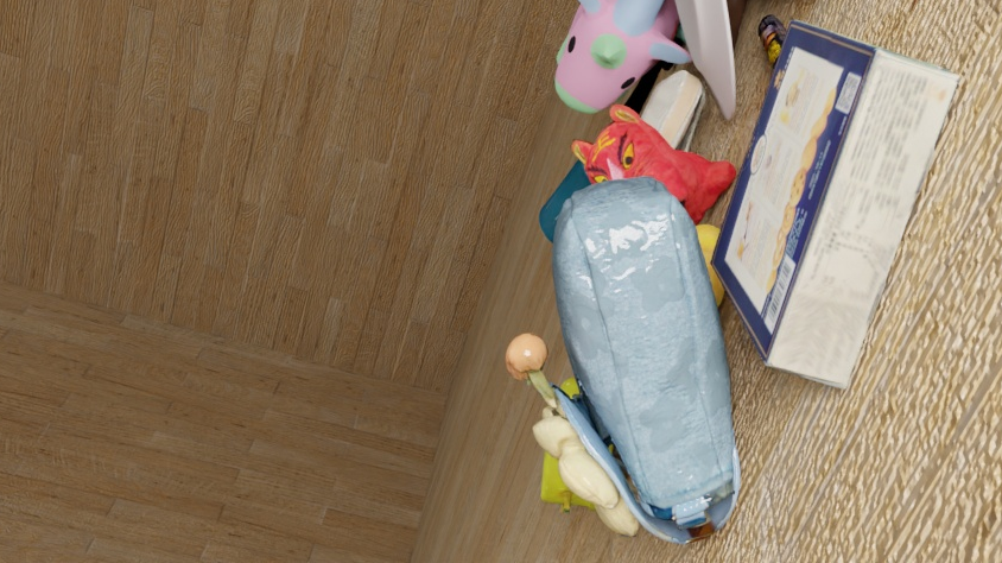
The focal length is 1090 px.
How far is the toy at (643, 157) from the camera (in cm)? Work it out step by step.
Opposite edges: (574, 140), (706, 212)
Actual size ≈ 10.7 cm
Apparent size = √((706 − 574)² + (212 − 140)²) = 150 px
Distance = focal length × actual size ÷ apparent size = 1090 × 10.7 ÷ 150 = 77.8 cm
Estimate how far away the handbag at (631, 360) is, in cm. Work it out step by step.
Opposite edges: (629, 177), (671, 543)
Actual size ≈ 20.0 cm
Apparent size = √((671 − 629)² + (543 − 177)²) = 368 px
Distance = focal length × actual size ÷ apparent size = 1090 × 20.0 ÷ 368 = 59.2 cm
